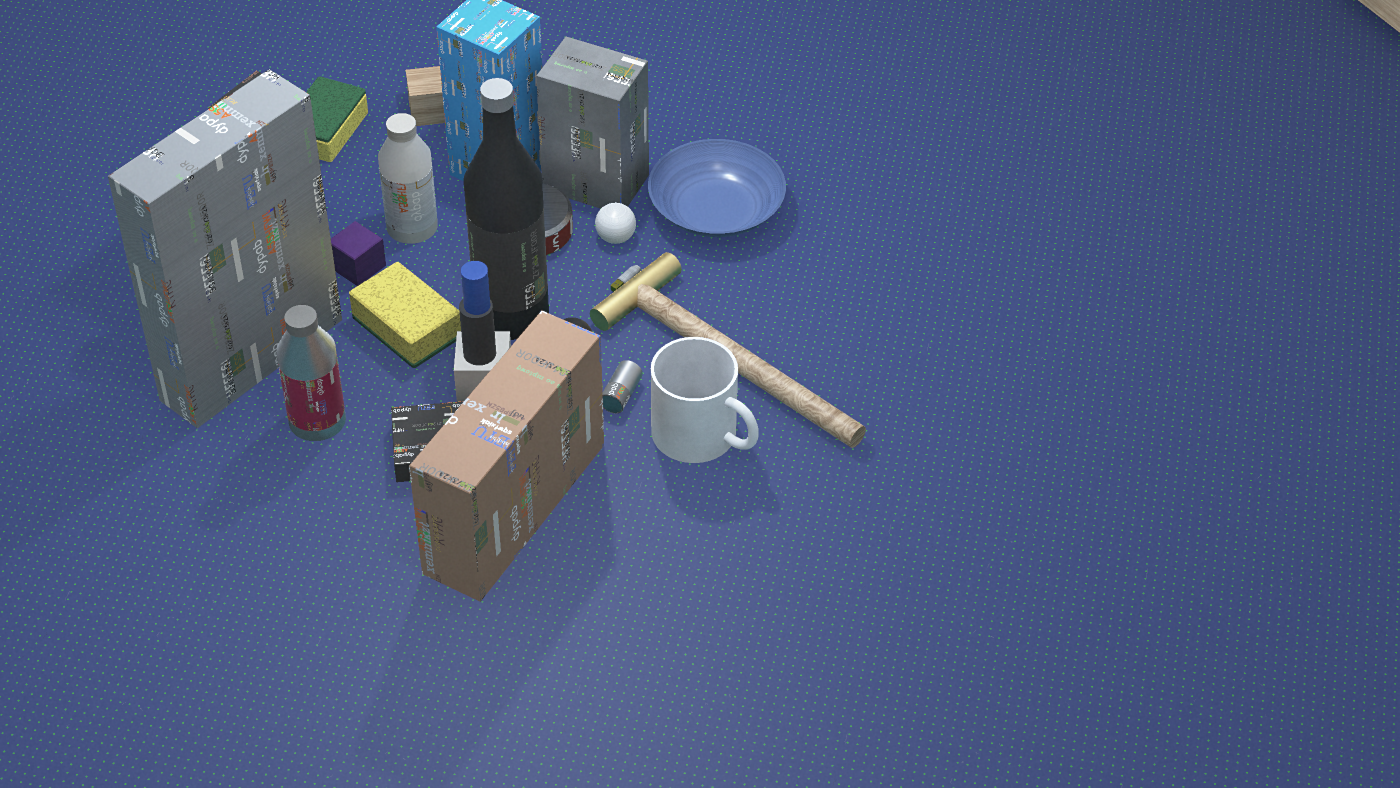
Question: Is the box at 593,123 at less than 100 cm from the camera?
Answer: No

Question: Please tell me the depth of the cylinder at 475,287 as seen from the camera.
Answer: 232 cm

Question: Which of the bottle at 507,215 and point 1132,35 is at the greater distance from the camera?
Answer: Point 1132,35

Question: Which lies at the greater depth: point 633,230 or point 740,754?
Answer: Point 633,230

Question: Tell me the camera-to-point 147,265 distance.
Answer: 226 cm

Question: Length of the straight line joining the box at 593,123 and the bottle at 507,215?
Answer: 21 cm

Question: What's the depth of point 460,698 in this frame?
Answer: 219 cm

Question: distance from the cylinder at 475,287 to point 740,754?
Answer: 51 cm

